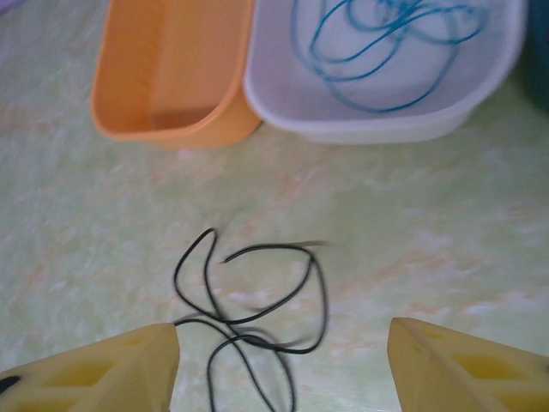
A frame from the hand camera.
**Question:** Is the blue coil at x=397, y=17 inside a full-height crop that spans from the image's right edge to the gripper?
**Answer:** Yes.

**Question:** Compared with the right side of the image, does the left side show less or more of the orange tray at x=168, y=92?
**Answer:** More.

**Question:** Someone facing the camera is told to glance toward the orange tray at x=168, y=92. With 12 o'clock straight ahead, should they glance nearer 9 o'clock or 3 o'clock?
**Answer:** 3 o'clock.

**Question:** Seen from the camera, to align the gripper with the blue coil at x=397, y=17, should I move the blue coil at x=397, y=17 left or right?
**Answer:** Left.

